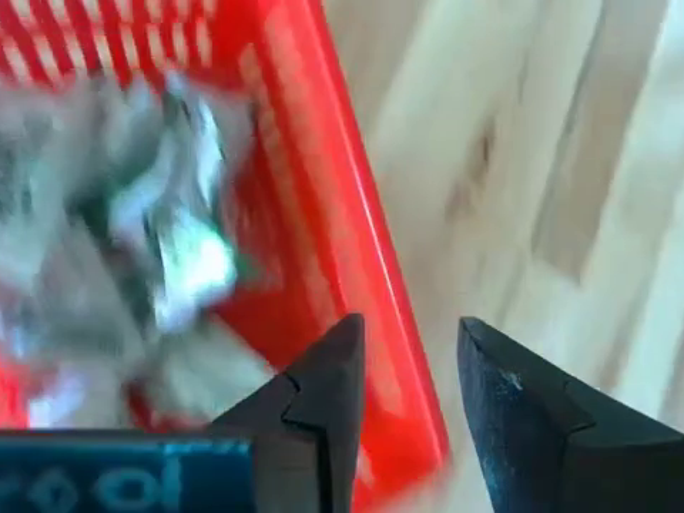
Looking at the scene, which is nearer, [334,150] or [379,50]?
[334,150]

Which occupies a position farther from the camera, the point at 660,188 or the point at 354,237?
the point at 660,188

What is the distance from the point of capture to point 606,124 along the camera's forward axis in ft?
0.776

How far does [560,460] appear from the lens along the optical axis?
2.43 inches

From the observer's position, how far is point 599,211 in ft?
0.763

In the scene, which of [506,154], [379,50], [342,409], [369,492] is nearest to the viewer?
[342,409]

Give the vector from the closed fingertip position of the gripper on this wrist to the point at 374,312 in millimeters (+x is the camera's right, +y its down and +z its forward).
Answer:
(-9, -4, 24)

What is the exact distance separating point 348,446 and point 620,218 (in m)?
0.221

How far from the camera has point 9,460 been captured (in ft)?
0.122

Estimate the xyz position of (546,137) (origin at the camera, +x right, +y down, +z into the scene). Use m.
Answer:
(0.101, -0.059, 0.220)

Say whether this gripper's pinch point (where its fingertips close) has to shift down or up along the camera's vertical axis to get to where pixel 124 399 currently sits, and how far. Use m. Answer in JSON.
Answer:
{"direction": "down", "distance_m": 0.019}

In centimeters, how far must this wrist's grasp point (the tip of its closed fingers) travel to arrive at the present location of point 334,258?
4.8

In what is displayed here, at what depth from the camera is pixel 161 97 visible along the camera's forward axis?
133 millimetres

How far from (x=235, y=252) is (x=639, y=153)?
0.763 feet

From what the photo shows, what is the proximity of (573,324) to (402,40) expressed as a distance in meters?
0.158

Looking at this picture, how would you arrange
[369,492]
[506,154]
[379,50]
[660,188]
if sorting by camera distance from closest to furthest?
[369,492]
[379,50]
[506,154]
[660,188]

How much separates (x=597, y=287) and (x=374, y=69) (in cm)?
15.8

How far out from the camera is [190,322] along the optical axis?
5.43 inches

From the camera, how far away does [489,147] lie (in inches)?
8.16

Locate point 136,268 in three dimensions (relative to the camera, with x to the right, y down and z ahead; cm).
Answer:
(-5.6, 0.3, 12.9)

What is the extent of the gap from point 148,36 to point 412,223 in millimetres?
112

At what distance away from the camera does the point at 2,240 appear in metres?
0.110

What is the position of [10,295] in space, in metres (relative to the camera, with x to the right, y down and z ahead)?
(-0.081, 0.010, 0.118)

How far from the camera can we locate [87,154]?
0.123m

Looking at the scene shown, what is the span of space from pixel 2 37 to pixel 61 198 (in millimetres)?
43

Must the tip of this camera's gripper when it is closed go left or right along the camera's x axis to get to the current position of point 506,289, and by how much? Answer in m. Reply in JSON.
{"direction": "right", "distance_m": 0.058}

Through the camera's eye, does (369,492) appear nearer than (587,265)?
Yes
